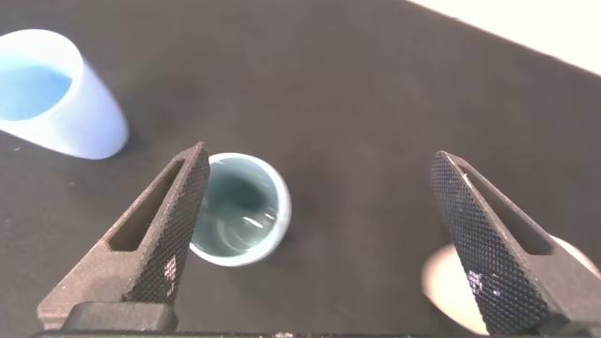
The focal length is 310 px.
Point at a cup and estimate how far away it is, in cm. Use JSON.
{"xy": [59, 107], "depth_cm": 20.6}
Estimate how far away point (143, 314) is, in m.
0.06
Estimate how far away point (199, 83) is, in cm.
33.1
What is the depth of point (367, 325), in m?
0.27
